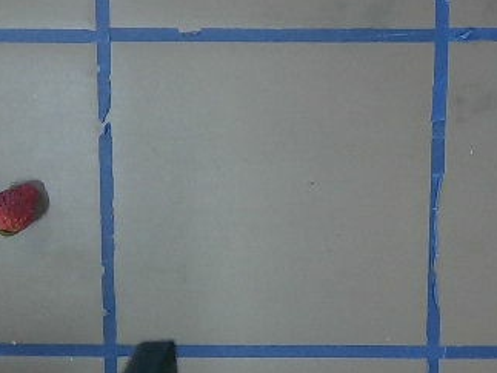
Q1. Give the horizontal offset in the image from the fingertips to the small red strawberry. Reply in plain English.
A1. Just about 9.5 inches to the left.

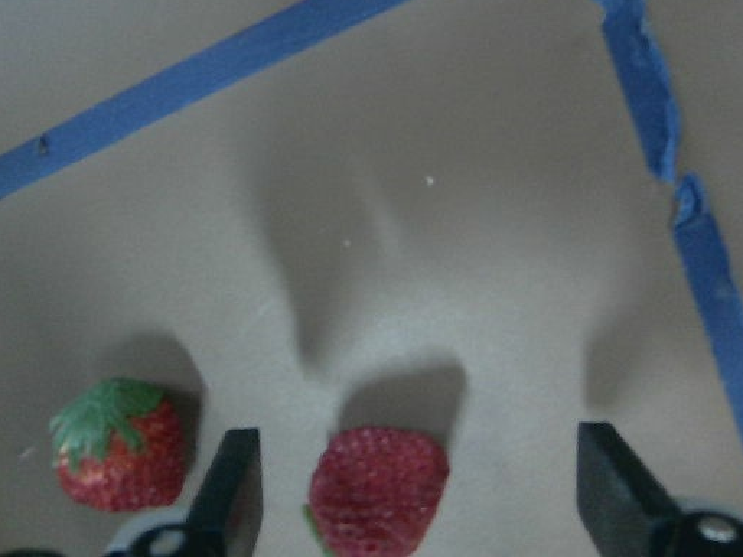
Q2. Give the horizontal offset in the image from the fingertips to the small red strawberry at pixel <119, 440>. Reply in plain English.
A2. Just about 2.8 inches to the left.

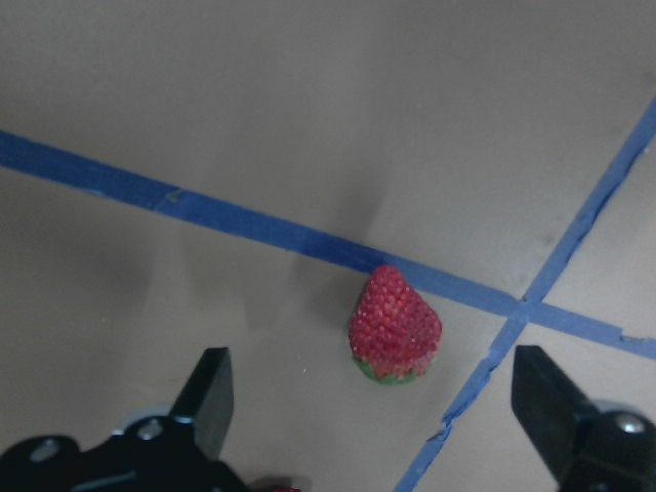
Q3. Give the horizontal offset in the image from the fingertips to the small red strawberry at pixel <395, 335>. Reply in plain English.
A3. Just about 0.3 inches to the right.

